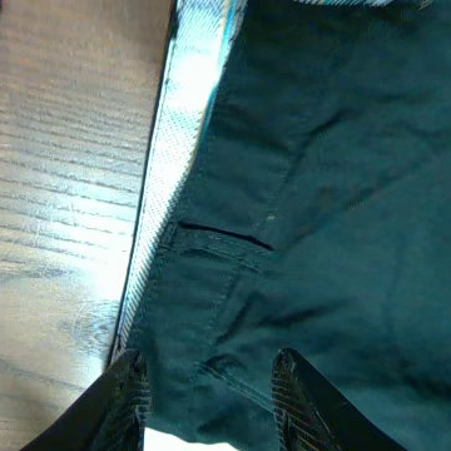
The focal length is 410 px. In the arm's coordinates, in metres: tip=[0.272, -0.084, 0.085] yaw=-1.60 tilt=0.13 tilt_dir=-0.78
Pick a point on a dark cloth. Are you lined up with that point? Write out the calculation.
Dark cloth: at (385, 242)
Where the gripper would land: (190, 225)
Offset right in the image ≈ 0.094 m
Offset up in the image ≈ -0.011 m
Image right, in the arm's axes = (cos(yaw), sin(yaw)) = (cos(-1.60), sin(-1.60)) = (-0.029, -1.000)
Image up, in the arm's axes = (-sin(yaw), cos(yaw)) = (1.000, -0.029)
Move = offset right × image right + offset up × image up = 0.094 × (-0.029, -1.000) + (-0.011) × (1.000, -0.029) = (-0.014, -0.094) m
Goal = tip + move = (0.272, -0.084) + (-0.014, -0.094) = (0.258, -0.178) m
Length of the move = √((-0.014)² + (-0.094)²) = 0.095 m
Lined up (within 0.02 m)? 0.095 ≥ 0.02, so no
